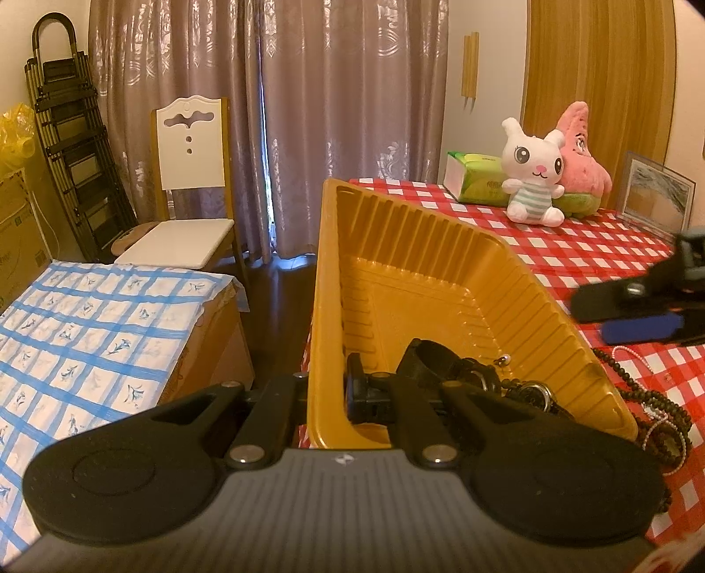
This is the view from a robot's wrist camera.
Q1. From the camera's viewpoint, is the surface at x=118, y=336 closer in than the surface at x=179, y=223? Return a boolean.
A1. true

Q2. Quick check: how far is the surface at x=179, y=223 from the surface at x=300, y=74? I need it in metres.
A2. 0.83 meters

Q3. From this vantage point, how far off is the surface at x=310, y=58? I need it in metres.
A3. 1.18 meters

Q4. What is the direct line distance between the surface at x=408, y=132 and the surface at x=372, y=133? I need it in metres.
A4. 0.16 meters

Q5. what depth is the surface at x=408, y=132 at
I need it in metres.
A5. 1.33 meters

